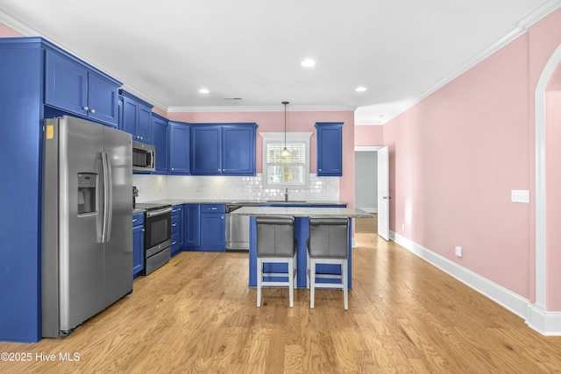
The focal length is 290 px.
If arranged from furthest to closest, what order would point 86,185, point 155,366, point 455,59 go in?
point 455,59 > point 86,185 > point 155,366

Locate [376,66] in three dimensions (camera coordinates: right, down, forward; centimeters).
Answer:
(129, -163, 391)

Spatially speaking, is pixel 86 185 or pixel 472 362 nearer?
pixel 472 362

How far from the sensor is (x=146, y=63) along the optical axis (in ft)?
12.7

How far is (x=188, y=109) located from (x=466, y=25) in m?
5.01

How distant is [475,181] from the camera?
11.9 feet

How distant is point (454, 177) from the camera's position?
407 cm

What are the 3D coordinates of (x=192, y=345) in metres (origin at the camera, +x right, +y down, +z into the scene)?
(-0.71, 1.29, 2.36)

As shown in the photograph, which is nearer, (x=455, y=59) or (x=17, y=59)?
(x=17, y=59)

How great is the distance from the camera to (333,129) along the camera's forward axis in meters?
5.79

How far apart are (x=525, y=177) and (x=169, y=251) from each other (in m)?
4.79

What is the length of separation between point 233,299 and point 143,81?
3.59 m

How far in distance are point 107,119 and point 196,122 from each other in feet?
9.73

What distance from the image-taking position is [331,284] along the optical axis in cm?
320

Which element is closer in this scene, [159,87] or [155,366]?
[155,366]

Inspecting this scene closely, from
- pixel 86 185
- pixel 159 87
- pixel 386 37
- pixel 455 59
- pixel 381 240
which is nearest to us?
pixel 86 185

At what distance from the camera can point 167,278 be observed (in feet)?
13.0

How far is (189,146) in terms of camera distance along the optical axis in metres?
5.90

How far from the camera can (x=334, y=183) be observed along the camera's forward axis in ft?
19.6

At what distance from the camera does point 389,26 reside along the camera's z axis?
9.58 feet

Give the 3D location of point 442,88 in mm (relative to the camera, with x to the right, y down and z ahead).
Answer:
(2461, -1507, 4418)

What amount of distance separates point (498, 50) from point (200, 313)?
4.30 m

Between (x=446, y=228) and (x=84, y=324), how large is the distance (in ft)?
15.1
